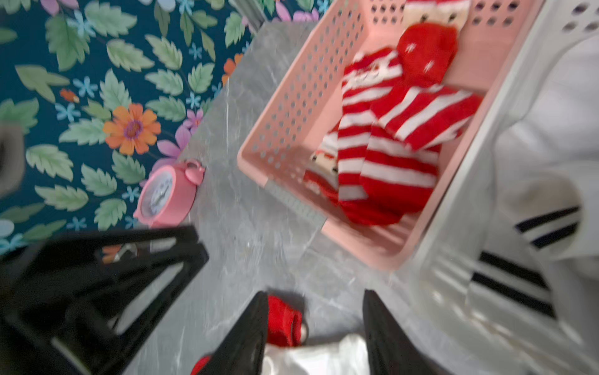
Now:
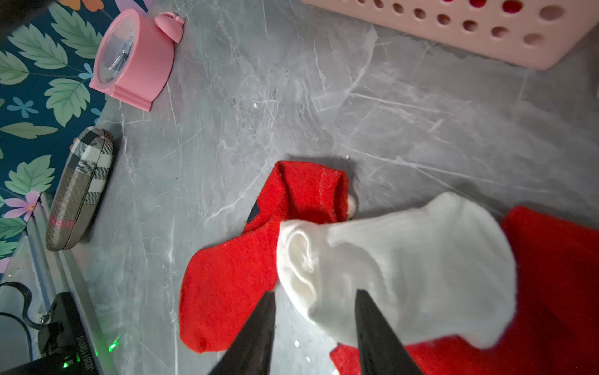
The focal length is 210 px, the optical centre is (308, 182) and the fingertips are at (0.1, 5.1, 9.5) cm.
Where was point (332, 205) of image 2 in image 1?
[290, 334]
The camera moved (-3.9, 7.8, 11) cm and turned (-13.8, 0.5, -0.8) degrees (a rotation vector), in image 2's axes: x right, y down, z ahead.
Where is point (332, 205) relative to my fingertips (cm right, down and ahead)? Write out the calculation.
In image 1: (290, 334)
Lens distortion: small, but non-square pixels can throw off triangulation
Depth ≈ 14.1 cm
Right of the camera = (x − centre x) × depth ÷ focal length = (332 − 308) × 14.1 ÷ 210 = 1.6 cm
Down from the camera = (y − centre y) × depth ÷ focal length = (205 − 182) × 14.1 ÷ 210 = 1.5 cm
From the fingertips = (right, down, depth) − fingertips = (1.6, 1.5, 14.1) − (0.1, 5.1, 9.5) = (1.5, -3.6, 4.6) cm
Between the fingers? no
